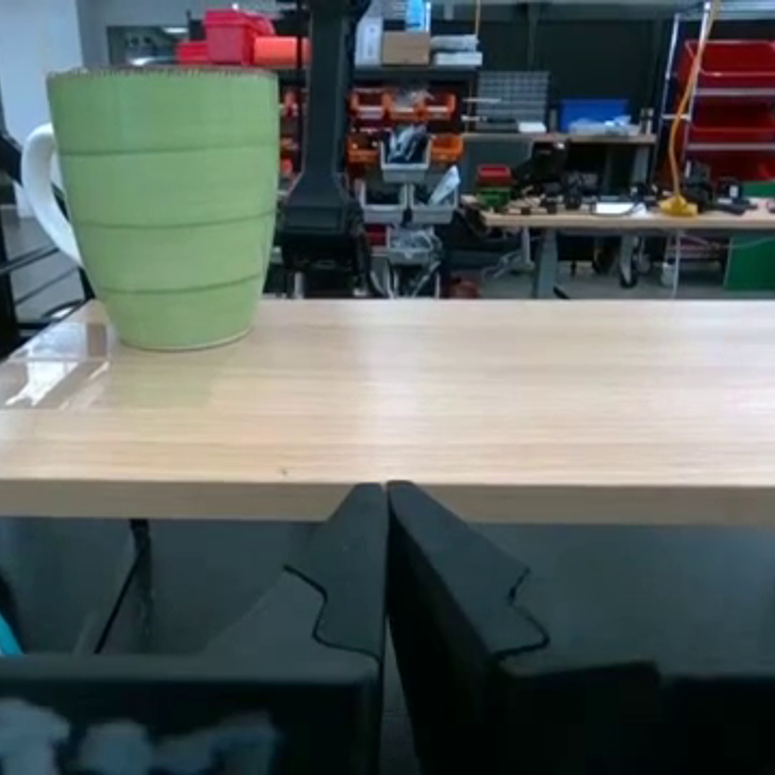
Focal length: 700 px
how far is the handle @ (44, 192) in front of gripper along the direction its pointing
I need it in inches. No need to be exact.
9
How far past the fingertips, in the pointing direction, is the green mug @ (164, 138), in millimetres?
167
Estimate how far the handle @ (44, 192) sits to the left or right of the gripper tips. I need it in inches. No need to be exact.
left 5
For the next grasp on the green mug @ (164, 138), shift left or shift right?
left
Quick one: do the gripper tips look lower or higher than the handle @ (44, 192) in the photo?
lower
